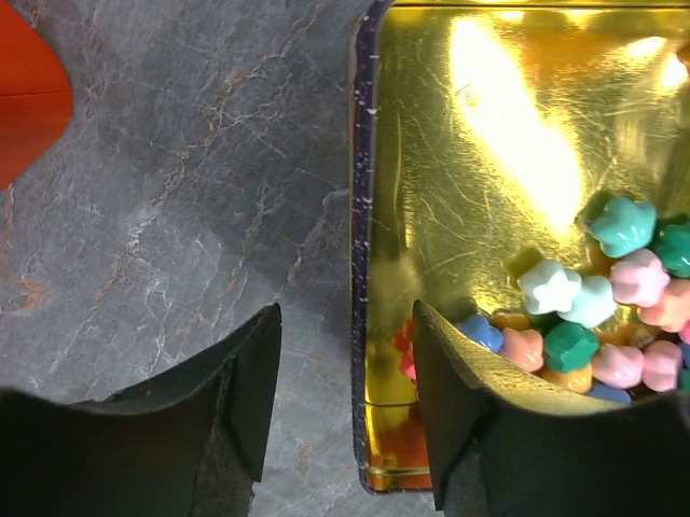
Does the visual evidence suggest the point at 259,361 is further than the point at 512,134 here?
No

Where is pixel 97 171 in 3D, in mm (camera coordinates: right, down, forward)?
(-95, -33, 157)

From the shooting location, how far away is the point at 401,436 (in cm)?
18.0

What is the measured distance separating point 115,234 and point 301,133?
85 mm

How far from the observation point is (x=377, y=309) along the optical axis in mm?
183

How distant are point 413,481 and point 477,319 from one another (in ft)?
0.231

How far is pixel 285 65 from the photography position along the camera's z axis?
147 mm

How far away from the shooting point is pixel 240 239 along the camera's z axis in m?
0.172

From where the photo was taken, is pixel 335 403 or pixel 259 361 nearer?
pixel 259 361

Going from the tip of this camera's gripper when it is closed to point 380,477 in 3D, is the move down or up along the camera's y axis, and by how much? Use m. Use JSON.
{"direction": "down", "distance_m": 0.065}

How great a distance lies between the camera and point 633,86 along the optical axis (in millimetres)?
151

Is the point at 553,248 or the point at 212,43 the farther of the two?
the point at 553,248

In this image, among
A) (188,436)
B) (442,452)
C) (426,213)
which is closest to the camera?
(188,436)

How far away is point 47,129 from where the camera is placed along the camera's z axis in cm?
13.9

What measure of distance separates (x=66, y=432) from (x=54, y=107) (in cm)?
13.5

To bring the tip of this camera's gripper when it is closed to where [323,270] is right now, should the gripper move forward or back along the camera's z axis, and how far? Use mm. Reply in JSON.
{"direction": "forward", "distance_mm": 31}

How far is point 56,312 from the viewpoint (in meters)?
0.180

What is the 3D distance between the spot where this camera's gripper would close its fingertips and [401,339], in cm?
4.7

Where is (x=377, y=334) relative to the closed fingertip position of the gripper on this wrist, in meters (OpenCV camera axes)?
(0.013, 0.014, 0.037)

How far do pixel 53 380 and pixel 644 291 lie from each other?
26.2cm

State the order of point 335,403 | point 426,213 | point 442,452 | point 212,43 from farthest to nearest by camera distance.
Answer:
point 335,403 > point 426,213 > point 212,43 > point 442,452

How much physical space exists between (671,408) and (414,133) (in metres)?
0.135

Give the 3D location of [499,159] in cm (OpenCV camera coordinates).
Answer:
(5.6, -3.8, 15.9)

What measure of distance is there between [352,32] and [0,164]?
0.402ft

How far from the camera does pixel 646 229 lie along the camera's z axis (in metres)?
0.162

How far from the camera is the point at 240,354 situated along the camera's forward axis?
0.317ft

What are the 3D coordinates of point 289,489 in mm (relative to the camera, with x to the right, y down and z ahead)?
(-34, 127, 231)
